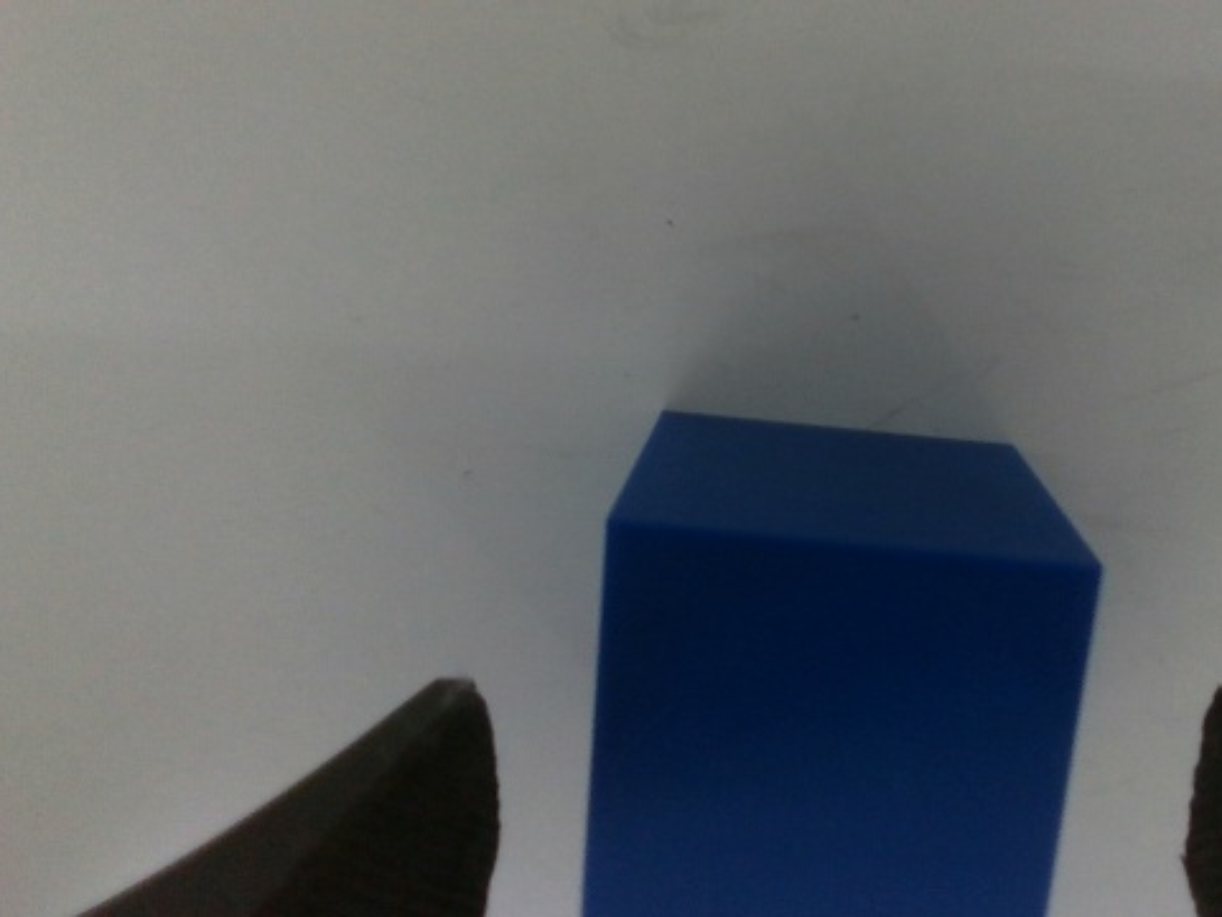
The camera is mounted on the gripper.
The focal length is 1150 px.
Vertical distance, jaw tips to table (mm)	49
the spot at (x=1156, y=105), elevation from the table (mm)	0
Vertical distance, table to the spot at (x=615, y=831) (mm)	49
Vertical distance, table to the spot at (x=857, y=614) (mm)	48
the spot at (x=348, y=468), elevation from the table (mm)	0
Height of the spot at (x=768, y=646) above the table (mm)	48
